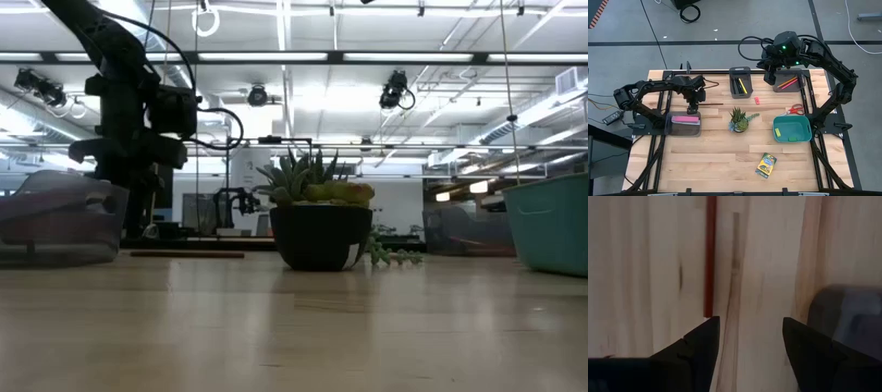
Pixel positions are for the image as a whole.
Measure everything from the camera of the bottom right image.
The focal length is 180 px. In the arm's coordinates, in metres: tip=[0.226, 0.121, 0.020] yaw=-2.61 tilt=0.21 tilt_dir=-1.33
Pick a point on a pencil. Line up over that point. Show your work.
Pencil: pixel (709, 256)
Spot straight below the gripper: (748, 312)
Offset right in the image ≈ -0.031 m
Offset up in the image ≈ 0.045 m
Image right, in the arm's axes = (cos(yaw), sin(yaw)) = (cos(-2.61), sin(-2.61)) = (-0.862, -0.507)
Image up, in the arm's axes = (-sin(yaw), cos(yaw)) = (0.507, -0.862)
Move = offset right × image right + offset up × image up = -0.031 × (-0.862, -0.507) + 0.045 × (0.507, -0.862) = (0.050, -0.023) m
Target = tip + move = (0.226, 0.121) + (0.050, -0.023) = (0.276, 0.098) m
Length of the move = √(0.050² + (-0.023)²) = 0.055 m
Lined up before the move (within 0.02 m)? 0.055 ≥ 0.02, so no
